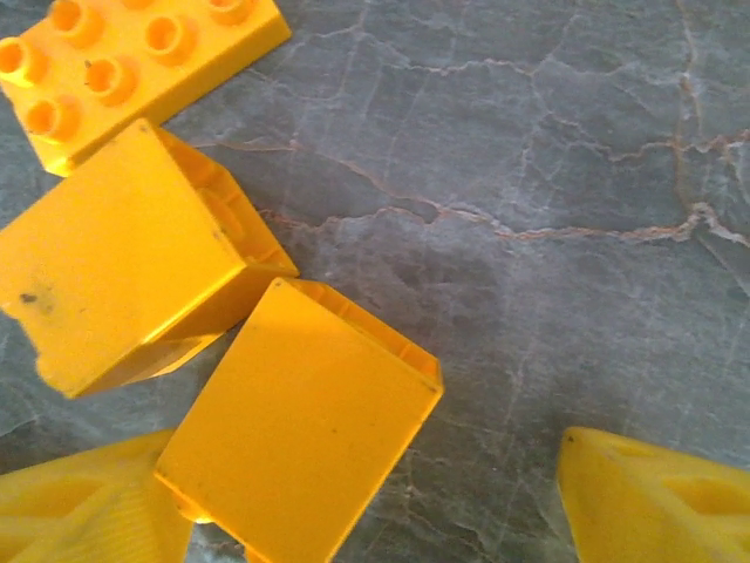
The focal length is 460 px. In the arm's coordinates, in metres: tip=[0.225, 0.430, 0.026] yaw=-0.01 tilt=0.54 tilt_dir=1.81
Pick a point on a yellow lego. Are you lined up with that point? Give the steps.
Yellow lego: at (319, 395)
Going straight down, the gripper lands at: (381, 450)
Gap right in the picture: about -0.006 m
Gap up in the picture: about 0.015 m
Picture right, in the arm's axes = (cos(yaw), sin(yaw)) = (cos(-0.01), sin(-0.01)) = (1.000, -0.010)
Picture up, in the arm's axes = (-sin(yaw), cos(yaw)) = (0.010, 1.000)
Move = gap right * picture right + gap up * picture up = -0.006 * (1.000, -0.010) + 0.015 * (0.010, 1.000) = (-0.006, 0.015) m
Goal = tip + move = (0.225, 0.430) + (-0.006, 0.015) = (0.219, 0.445) m
Distance to move = sqrt((-0.006)^2 + 0.015^2) = 0.016 m
Lined up (within 0.02 m)? 0.016 < 0.02, so yes
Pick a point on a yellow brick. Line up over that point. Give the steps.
Yellow brick: at (147, 255)
Going straight down, the gripper lands at: (381, 450)
Gap right in the picture: about -0.035 m
Gap up in the picture: about 0.038 m
Picture right, in the arm's axes = (cos(yaw), sin(yaw)) = (cos(-0.01), sin(-0.01)) = (1.000, -0.010)
Picture up, in the arm's axes = (-sin(yaw), cos(yaw)) = (0.010, 1.000)
Move = gap right * picture right + gap up * picture up = -0.035 * (1.000, -0.010) + 0.038 * (0.010, 1.000) = (-0.035, 0.038) m
Goal = tip + move = (0.225, 0.430) + (-0.035, 0.038) = (0.190, 0.468) m
Distance to move = sqrt((-0.035)^2 + 0.038^2) = 0.052 m
Lined up already (within 0.02 m)? 0.052 >= 0.02, so no
